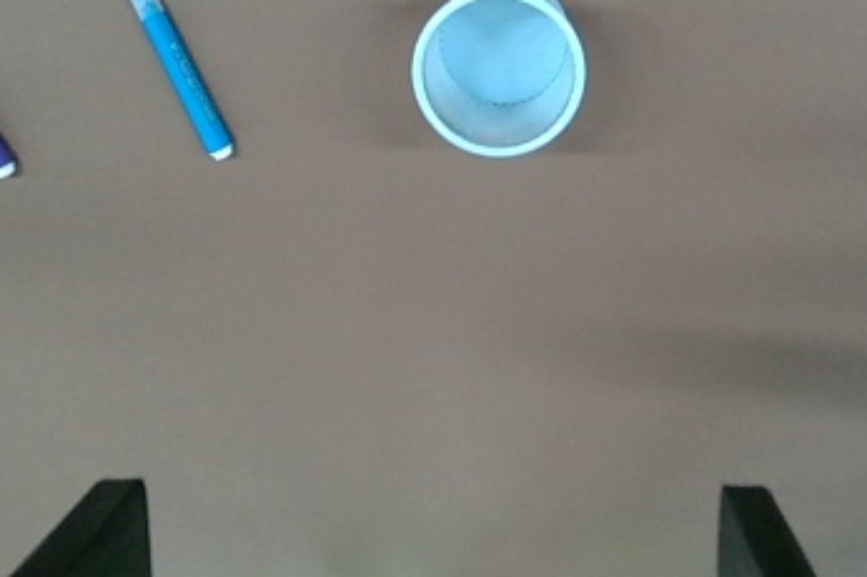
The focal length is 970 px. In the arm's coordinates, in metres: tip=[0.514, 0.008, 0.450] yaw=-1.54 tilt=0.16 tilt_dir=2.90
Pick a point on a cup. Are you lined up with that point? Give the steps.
Cup: at (499, 63)
Going straight down, the gripper lands at: (514, 61)
Gap right in the image ≈ -0.009 m
Gap up in the image ≈ -0.002 m
Image right, in the arm's axes = (cos(yaw), sin(yaw)) = (cos(-1.54), sin(-1.54)) = (0.031, -1.000)
Image up, in the arm's axes = (-sin(yaw), cos(yaw)) = (1.000, 0.031)
Move = gap right * image right + gap up * image up = -0.009 * (0.031, -1.000) + (-0.002) * (1.000, 0.031) = (-0.002, 0.009) m
Target = tip + move = (0.514, 0.008) + (-0.002, 0.009) = (0.512, 0.017) m
Distance to move = sqrt((-0.002)^2 + 0.009^2) = 0.009 m
Lined up (within 0.02 m)? 0.009 < 0.02, so yes
